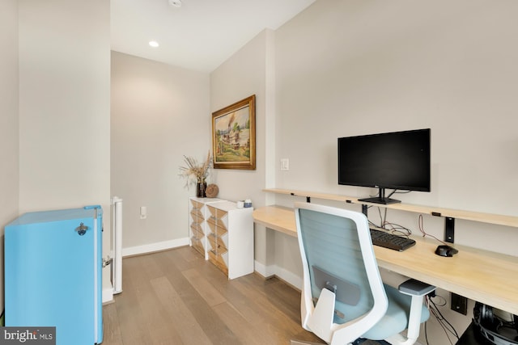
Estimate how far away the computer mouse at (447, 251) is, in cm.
122.2
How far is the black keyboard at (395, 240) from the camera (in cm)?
138.0
